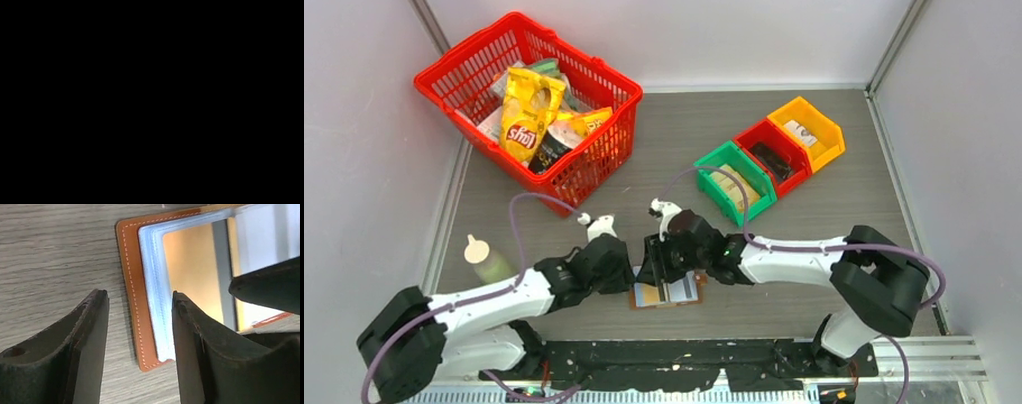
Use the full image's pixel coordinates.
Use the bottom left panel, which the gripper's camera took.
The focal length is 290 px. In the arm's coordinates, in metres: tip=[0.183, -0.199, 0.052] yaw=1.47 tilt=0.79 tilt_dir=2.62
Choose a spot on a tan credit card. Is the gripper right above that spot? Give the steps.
Tan credit card: at (193, 263)
Going straight down, the gripper lands at: (116, 283)
Offset right in the picture ~ 0.049 m
Offset up in the picture ~ 0.011 m
Picture right, in the arm's axes = (cos(yaw), sin(yaw)) = (cos(1.47), sin(1.47)) = (0.101, 0.995)
Picture up, in the arm's axes = (-sin(yaw), cos(yaw)) = (-0.995, 0.101)
Move = offset right * picture right + offset up * picture up = 0.049 * (0.101, 0.995) + 0.011 * (-0.995, 0.101) = (-0.006, 0.050) m
New position = tip + move = (0.183, -0.199) + (-0.006, 0.050) = (0.177, -0.149) m
Distance to move = sqrt((-0.006)**2 + 0.050**2) = 0.050 m
Lined up (within 0.02 m)? 0.050 >= 0.02, so no
